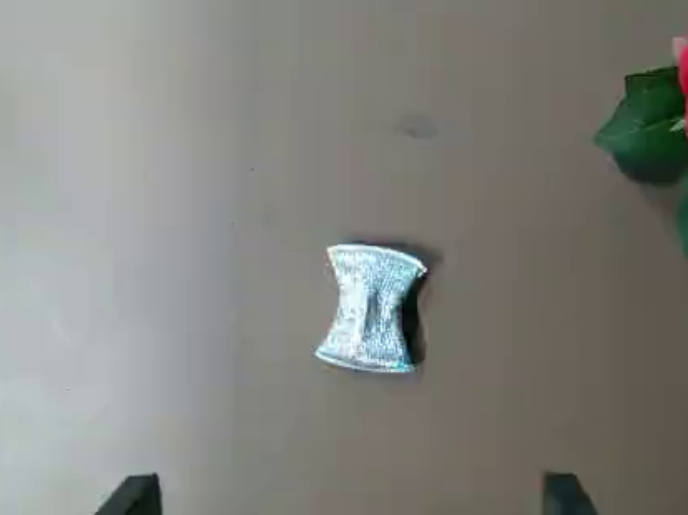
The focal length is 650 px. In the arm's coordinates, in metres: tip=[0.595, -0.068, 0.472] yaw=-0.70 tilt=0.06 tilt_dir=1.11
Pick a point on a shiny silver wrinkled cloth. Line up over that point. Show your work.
Shiny silver wrinkled cloth: at (378, 276)
Going straight down, the gripper lands at: (392, 288)
Gap right in the picture: about -0.014 m
Gap up in the picture: about 0.012 m
Picture right, in the arm's axes = (cos(yaw), sin(yaw)) = (cos(-0.70), sin(-0.70)) = (0.765, -0.644)
Picture up, in the arm's axes = (-sin(yaw), cos(yaw)) = (0.644, 0.765)
Move = gap right * picture right + gap up * picture up = -0.014 * (0.765, -0.644) + 0.012 * (0.644, 0.765) = (-0.003, 0.018) m
Goal = tip + move = (0.595, -0.068) + (-0.003, 0.018) = (0.592, -0.050) m
Distance to move = sqrt((-0.003)^2 + 0.018^2) = 0.018 m
Lined up to begin with (within 0.02 m)? 0.018 < 0.02, so yes
